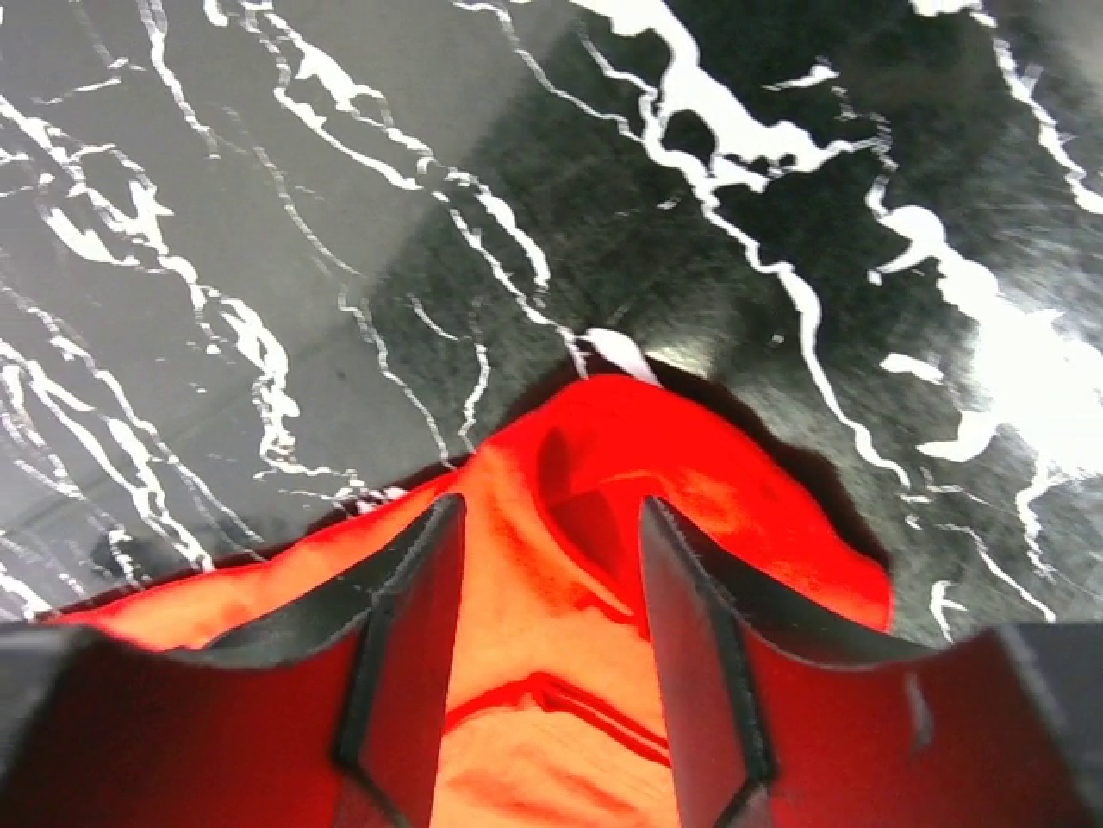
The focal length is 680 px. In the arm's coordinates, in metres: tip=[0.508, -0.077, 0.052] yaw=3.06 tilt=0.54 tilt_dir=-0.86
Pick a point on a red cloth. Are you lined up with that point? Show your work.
Red cloth: at (554, 732)
Going straight down, the gripper lands at: (587, 458)
Error right in the picture ≈ -0.016 m
Error up in the picture ≈ -0.127 m
Picture right, in the arm's axes = (cos(yaw), sin(yaw)) = (cos(3.06), sin(3.06)) = (-0.997, 0.082)
Picture up, in the arm's axes = (-sin(yaw), cos(yaw)) = (-0.082, -0.997)
Move = error right × picture right + error up × picture up = -0.016 × (-0.997, 0.082) + (-0.127) × (-0.082, -0.997) = (0.026, 0.125) m
Target = tip + move = (0.508, -0.077) + (0.026, 0.125) = (0.534, 0.048) m
Length of the move = √(0.026² + 0.125²) = 0.128 m
Lined up (within 0.02 m)? 0.128 ≥ 0.02, so no
